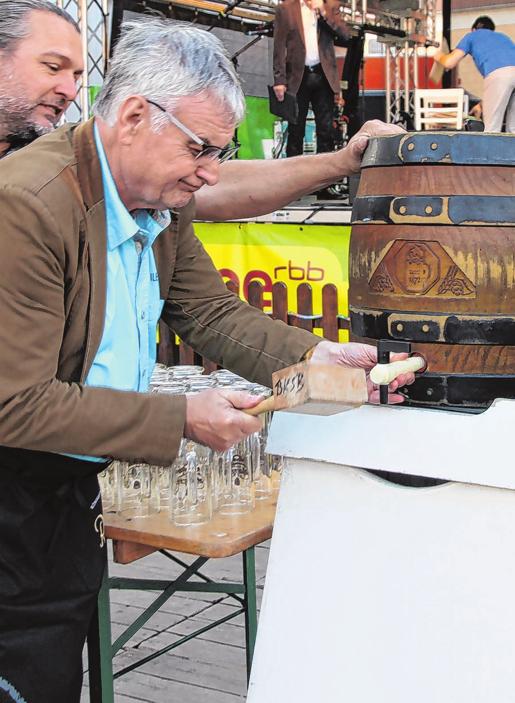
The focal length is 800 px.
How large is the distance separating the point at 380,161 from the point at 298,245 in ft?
10.5

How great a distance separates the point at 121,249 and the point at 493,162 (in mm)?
716

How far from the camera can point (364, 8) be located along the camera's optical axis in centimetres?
1030

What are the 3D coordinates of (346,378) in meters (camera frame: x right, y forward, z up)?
(0.14, 1.20, -0.04)

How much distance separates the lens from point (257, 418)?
139 centimetres

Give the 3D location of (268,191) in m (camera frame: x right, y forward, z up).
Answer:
(0.03, 2.22, 0.45)

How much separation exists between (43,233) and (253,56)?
975cm

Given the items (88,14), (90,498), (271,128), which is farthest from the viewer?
(271,128)

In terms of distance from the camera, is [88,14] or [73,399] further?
[88,14]

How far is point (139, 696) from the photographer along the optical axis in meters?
2.66

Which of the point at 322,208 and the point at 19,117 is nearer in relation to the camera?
the point at 19,117

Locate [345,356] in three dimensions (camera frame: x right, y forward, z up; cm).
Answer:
(19, 172, -1)

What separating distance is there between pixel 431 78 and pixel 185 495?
851 cm

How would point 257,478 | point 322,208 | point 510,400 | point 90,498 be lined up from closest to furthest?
point 510,400 < point 90,498 < point 257,478 < point 322,208

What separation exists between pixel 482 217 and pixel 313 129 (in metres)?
8.99

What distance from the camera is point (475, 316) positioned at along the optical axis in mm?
1477

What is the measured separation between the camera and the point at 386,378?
4.27 feet

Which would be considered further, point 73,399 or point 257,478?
point 257,478

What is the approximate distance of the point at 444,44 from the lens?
1147 cm

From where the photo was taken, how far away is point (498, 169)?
1.48m

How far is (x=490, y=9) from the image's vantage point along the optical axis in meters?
11.2

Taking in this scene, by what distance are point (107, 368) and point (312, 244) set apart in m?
3.38

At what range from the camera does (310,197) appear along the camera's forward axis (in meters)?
7.95
